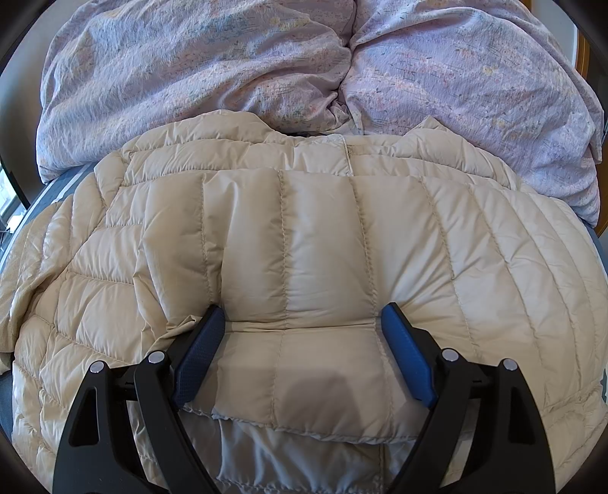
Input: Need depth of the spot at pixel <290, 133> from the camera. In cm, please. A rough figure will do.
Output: 24 cm.
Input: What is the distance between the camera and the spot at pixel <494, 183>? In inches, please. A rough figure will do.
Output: 7 in.
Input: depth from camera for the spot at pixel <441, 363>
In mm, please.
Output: 65 mm.
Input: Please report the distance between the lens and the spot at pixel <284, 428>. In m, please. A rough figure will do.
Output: 0.07 m.
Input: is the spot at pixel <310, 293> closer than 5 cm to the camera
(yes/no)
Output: No.
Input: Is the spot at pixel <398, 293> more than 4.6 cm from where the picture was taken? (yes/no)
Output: Yes.
